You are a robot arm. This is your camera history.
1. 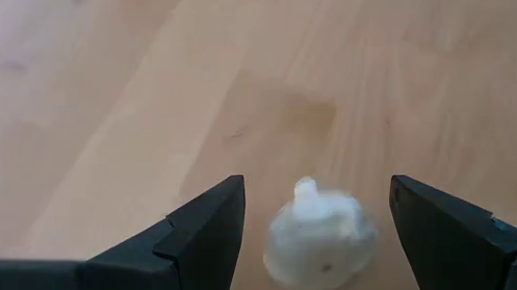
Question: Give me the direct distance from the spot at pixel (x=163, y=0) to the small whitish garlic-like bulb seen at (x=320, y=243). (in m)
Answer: 0.150

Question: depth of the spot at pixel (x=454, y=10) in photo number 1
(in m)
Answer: 0.165

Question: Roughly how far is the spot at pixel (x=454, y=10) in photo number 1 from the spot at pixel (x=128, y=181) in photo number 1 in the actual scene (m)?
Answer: 0.178

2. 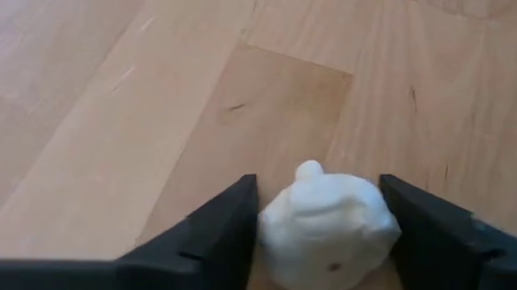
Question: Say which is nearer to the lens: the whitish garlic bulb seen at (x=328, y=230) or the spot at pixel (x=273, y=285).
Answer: whitish garlic bulb seen at (x=328, y=230)

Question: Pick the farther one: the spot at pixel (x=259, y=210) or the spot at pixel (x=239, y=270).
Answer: spot at pixel (x=259, y=210)

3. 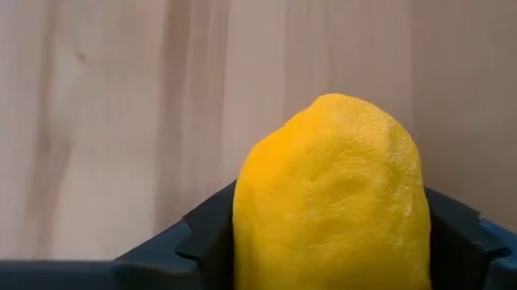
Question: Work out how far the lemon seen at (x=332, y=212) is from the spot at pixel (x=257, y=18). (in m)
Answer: 0.086

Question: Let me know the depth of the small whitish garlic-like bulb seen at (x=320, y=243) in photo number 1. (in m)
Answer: 0.096

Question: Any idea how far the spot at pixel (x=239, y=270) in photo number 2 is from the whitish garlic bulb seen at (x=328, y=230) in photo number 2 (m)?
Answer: 0.023

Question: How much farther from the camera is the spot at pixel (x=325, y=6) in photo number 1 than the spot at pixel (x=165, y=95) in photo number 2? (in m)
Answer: 0.044

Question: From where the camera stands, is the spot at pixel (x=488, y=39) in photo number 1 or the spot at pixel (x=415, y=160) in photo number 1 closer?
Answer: spot at pixel (x=415, y=160) in photo number 1

